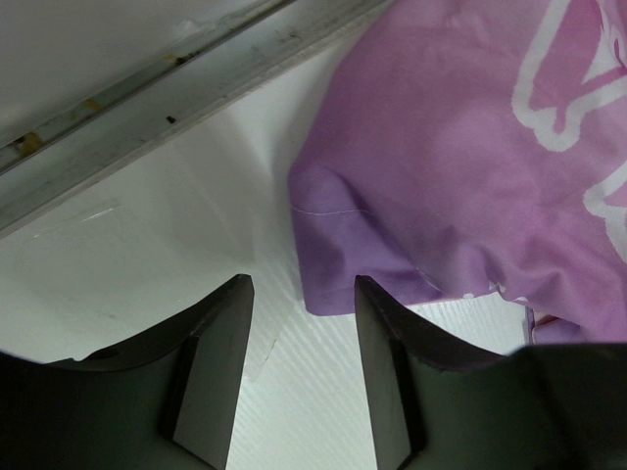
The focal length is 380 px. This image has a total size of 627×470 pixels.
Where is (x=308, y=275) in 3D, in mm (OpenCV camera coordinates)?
(-3, 14, 158)

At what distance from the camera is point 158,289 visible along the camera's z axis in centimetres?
15.3

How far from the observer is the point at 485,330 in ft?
0.637

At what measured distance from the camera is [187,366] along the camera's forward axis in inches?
3.04

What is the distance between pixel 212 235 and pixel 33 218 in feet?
0.205

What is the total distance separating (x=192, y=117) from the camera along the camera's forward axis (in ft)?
0.451

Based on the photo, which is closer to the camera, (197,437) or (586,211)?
(197,437)

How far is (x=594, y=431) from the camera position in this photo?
0.029 metres

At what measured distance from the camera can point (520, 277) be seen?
0.147 m

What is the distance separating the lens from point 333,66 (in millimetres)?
140

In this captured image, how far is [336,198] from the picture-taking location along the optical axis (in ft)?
0.473

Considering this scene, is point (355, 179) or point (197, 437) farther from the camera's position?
point (355, 179)

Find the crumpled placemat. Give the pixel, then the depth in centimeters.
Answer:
[470,176], 13.7 centimeters

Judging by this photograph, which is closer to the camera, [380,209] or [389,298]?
[389,298]

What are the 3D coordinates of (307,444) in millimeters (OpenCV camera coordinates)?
(-5, 104, 196)

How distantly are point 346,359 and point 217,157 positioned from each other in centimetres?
11.0

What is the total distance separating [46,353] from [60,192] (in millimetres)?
67

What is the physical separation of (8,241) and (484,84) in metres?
0.181
